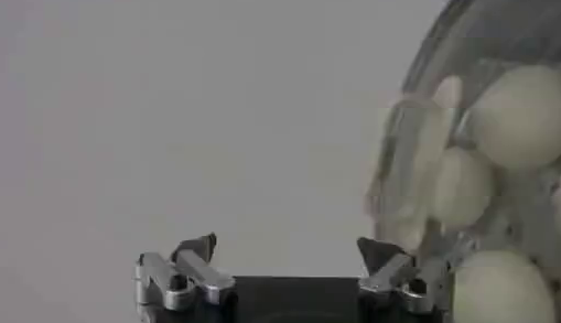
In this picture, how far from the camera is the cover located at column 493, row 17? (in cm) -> It's about 29.6 centimetres away.
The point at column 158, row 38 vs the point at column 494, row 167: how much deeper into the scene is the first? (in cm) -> By about 22.0 centimetres.
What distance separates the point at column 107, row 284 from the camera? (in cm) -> Its depth is about 58.7 centimetres.
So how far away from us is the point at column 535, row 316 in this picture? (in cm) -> Maybe 23.5 centimetres.
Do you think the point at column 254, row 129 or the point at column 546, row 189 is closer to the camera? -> The point at column 546, row 189.
